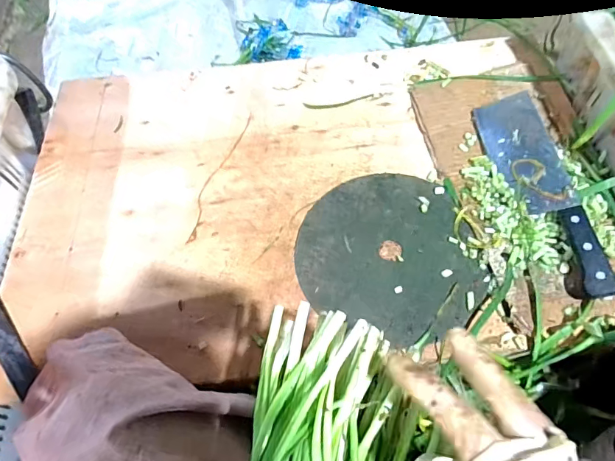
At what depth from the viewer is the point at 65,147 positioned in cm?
57.2

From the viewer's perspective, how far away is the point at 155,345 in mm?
438

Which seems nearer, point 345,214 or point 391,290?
point 391,290

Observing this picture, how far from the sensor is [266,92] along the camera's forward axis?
0.603 metres

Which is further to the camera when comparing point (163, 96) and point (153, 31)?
point (153, 31)

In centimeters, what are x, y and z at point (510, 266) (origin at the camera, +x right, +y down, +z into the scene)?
(21.6, 3.8, 44.7)

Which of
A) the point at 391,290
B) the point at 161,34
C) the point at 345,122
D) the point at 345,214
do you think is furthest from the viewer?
the point at 161,34

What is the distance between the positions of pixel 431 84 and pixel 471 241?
9.66 inches

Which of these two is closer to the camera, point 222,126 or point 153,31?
point 222,126

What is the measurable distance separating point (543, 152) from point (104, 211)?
531mm

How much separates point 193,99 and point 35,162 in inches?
8.76

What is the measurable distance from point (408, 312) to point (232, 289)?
0.629 ft

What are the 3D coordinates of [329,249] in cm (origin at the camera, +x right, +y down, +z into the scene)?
(2.5, 2.1, 48.0)

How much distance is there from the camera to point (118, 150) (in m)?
0.569

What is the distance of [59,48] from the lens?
0.998m

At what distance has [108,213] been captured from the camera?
52.6 cm

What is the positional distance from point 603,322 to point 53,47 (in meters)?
1.183

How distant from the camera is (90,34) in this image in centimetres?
102.8

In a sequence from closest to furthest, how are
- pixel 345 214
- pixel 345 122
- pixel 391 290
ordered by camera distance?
1. pixel 391 290
2. pixel 345 214
3. pixel 345 122

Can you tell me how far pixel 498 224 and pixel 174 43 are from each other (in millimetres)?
876

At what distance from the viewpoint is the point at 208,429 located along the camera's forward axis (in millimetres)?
358

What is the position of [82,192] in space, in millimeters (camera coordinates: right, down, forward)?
(-284, -48, 538)

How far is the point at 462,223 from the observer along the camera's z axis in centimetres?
47.9
